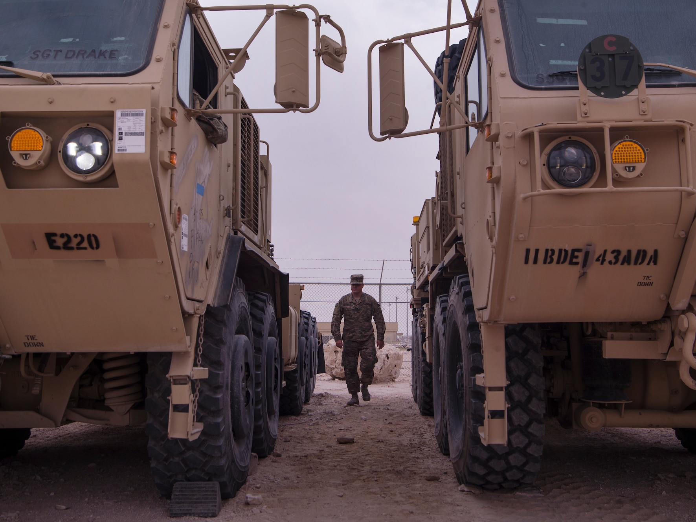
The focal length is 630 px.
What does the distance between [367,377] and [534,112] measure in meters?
6.61

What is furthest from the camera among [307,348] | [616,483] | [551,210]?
[307,348]

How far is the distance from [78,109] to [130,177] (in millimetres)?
366

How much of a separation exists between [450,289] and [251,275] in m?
1.77

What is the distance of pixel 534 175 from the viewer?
283 centimetres

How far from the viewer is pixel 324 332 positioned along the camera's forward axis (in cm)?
1993

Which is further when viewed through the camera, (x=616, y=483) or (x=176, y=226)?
(x=616, y=483)

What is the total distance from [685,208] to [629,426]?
141cm

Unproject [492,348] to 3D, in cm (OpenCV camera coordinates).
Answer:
(76, 46, 333)

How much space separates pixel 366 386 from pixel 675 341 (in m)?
6.49

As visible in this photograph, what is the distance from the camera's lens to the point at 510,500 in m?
3.70

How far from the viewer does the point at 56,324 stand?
3055 millimetres

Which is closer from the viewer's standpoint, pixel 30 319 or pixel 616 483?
pixel 30 319

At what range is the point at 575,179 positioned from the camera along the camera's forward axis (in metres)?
2.75

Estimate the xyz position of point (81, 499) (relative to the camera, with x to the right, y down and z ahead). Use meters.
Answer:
(-1.60, 1.42, 3.80)

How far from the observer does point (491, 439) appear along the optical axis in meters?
3.26

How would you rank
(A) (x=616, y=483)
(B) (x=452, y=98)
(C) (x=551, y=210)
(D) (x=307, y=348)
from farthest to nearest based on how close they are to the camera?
(D) (x=307, y=348) > (A) (x=616, y=483) > (B) (x=452, y=98) > (C) (x=551, y=210)

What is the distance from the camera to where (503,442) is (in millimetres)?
3247

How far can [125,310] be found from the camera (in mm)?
3032

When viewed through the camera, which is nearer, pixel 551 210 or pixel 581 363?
pixel 551 210

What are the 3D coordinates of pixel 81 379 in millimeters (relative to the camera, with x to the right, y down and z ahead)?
(-1575, 702, 3751)

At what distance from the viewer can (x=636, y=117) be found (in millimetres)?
2780

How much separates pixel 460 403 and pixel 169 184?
2721 millimetres
